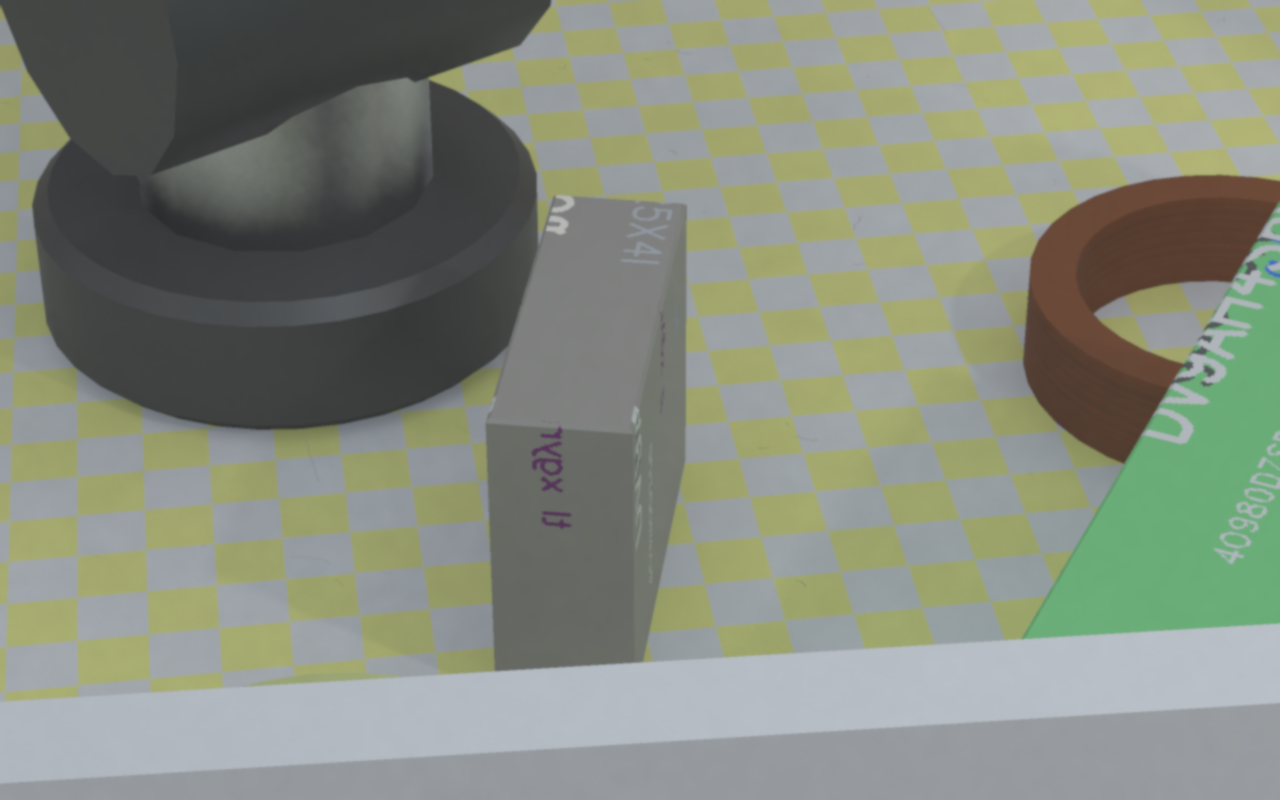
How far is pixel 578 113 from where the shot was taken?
878mm

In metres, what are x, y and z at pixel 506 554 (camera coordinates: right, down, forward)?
(-0.027, 0.031, 0.659)

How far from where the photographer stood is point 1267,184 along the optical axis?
0.799 meters

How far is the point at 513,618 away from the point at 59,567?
11.1 centimetres

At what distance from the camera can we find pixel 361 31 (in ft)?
2.363

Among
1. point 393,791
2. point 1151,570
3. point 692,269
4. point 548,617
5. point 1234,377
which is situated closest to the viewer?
point 393,791

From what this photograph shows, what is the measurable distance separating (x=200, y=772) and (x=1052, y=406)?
455mm

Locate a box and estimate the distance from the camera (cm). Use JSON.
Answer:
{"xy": [589, 436], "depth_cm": 63.9}

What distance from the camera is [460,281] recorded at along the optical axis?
75.2 cm

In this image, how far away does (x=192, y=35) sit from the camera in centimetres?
69.2

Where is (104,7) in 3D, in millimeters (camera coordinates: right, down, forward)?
(-116, -85, 712)

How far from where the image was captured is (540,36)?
2.995 feet

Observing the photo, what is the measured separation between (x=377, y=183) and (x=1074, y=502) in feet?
0.572

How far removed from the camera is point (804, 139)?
866mm

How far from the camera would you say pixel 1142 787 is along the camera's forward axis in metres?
0.339

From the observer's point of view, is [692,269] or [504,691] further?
[692,269]

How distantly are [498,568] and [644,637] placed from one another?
4.1cm

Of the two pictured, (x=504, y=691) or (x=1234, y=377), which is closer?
(x=504, y=691)
